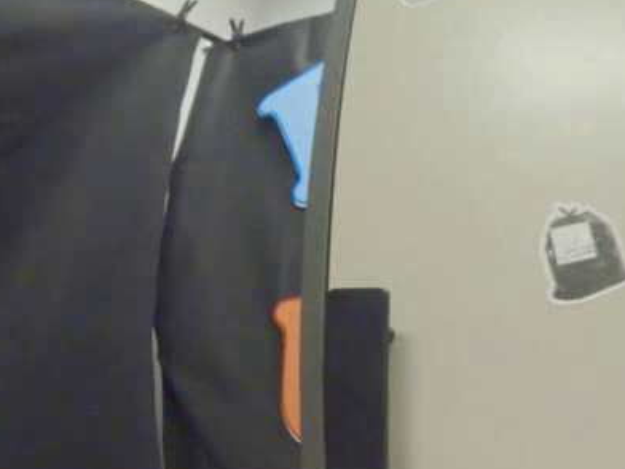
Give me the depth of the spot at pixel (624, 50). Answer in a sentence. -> The estimated depth of the spot at pixel (624, 50) from the camera is 22.0 cm.
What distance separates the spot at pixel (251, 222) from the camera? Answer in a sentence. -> In camera coordinates, the spot at pixel (251, 222) has a depth of 99.9 cm.
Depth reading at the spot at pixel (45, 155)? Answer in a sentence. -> Seen from the camera, the spot at pixel (45, 155) lies at a depth of 84.7 cm.
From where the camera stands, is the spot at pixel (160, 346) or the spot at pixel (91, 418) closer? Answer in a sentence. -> Of the spot at pixel (160, 346) and the spot at pixel (91, 418), nearest the camera position is the spot at pixel (91, 418).
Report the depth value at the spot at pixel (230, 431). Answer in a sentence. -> The estimated depth of the spot at pixel (230, 431) from the camera is 90.5 cm.
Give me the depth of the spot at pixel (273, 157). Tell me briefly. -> The spot at pixel (273, 157) sits 102.8 cm from the camera.
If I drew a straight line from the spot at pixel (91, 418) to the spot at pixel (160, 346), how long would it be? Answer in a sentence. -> In the real scene, the spot at pixel (91, 418) and the spot at pixel (160, 346) are separated by 23.1 cm, point to point.
